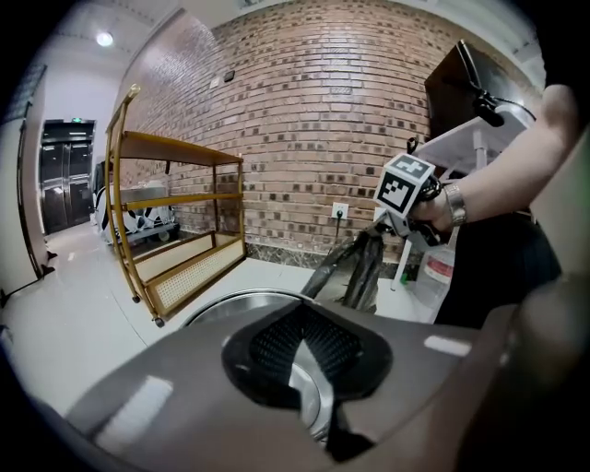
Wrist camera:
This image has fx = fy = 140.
From the camera's viewpoint, the closer of the spot at column 272, row 250 and the spot at column 171, row 223 is the spot at column 272, row 250.
From the camera's viewpoint, the closer of the spot at column 211, row 157 and the spot at column 407, row 145 is the spot at column 407, row 145.
From the camera's viewpoint, the closer of the spot at column 345, row 225 and the spot at column 244, row 218 is the spot at column 345, row 225.
The spot at column 268, row 271 has a depth from the camera of 84 cm.
From the spot at column 272, row 250 to the spot at column 244, row 218 it is 29 cm.
